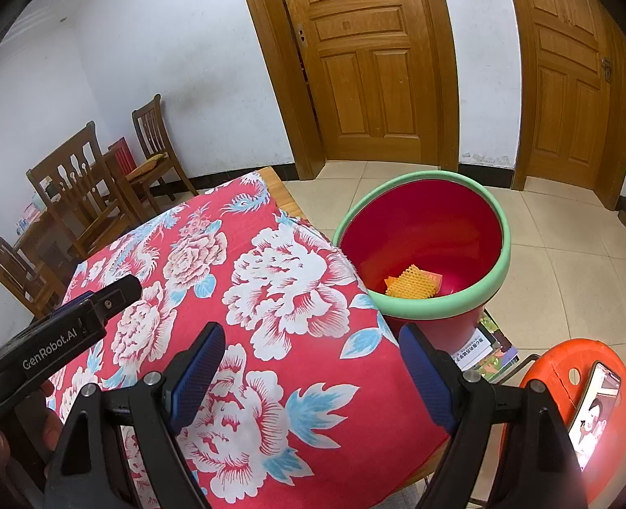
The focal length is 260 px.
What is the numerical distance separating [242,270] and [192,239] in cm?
14.2

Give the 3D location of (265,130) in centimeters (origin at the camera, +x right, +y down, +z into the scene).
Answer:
(-30.0, -77.7, 145.2)

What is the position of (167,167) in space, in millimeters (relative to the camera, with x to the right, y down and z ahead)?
(-1077, -645, 1590)

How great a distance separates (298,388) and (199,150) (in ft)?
6.452

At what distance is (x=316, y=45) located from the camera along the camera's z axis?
115.8cm

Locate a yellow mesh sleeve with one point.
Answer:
(411, 288)

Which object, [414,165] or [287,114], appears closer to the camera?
[287,114]

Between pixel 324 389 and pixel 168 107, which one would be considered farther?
pixel 168 107

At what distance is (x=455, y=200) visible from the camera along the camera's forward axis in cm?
35.2

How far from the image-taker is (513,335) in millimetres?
621

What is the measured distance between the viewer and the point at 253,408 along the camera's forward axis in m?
0.170

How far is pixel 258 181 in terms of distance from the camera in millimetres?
458

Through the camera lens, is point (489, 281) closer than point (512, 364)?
Yes

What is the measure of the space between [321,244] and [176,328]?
19.2cm

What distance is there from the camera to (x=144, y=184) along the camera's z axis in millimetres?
1413

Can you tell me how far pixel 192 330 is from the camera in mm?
240

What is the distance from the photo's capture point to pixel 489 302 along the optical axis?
2.415ft

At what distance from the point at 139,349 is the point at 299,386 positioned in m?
0.203
